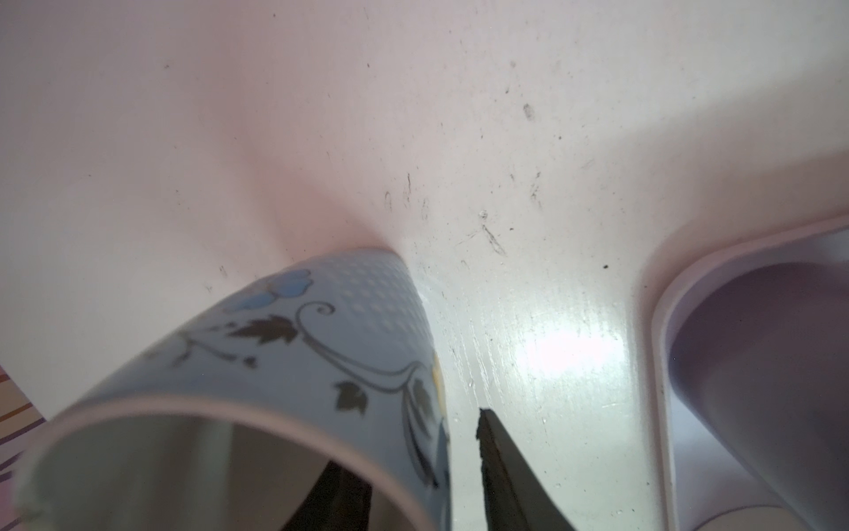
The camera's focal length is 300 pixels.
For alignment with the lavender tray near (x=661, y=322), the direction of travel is right.
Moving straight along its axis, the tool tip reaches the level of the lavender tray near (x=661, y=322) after 53mm.
